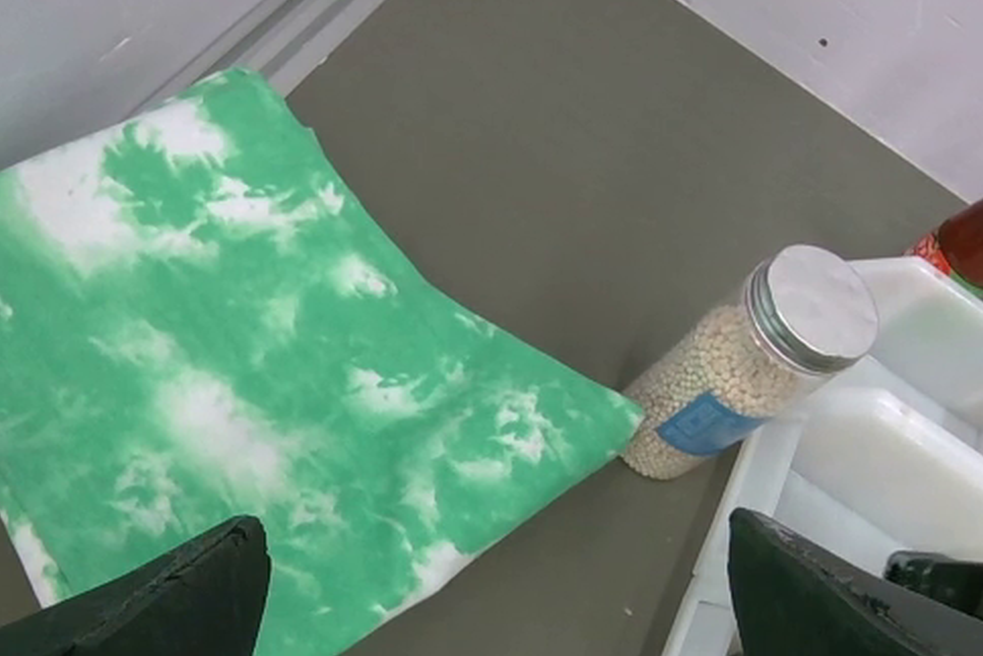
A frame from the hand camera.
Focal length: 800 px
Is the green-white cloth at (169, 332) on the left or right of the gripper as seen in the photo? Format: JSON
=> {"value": "left"}
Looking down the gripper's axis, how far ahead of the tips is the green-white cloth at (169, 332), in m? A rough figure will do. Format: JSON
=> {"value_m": 0.18}
